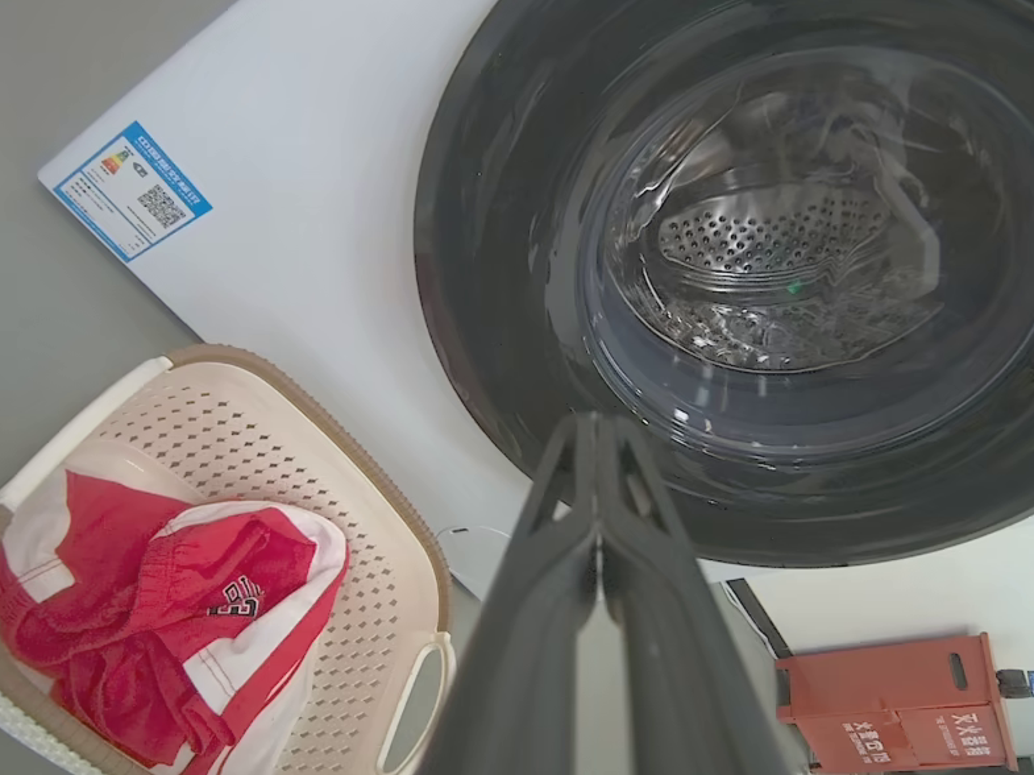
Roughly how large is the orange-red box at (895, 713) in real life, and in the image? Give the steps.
Physical size ≈ 40.7 cm
Edge pixels: (793, 724), (1001, 702)
Size in pixels = sqrt((1001 - 793)^2 + (724 - 702)^2) = 209 px
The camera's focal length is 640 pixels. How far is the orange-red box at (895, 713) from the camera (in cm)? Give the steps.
Depth = focal length * physical size / size in pixels = 640 * 40.7 / 209 = 124.6 cm
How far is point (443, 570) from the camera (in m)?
0.502
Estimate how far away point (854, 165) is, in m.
0.392
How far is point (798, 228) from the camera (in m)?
0.430
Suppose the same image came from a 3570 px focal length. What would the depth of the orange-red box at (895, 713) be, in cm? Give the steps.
Depth = focal length * physical size / size in pixels = 3570 * 40.7 / 209 = 695.2 cm
